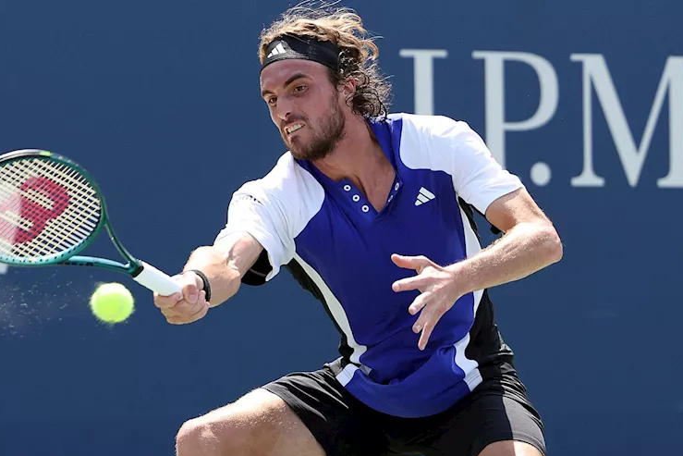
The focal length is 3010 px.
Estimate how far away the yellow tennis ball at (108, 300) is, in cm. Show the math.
Opposite edges: (88, 303), (134, 303)
Physical span ≈ 8.5 cm
Span in the image = 134 - 88 = 46 px
Distance = focal length × physical span / span in the image = 3010 × 8.5 / 46 = 556.2 cm
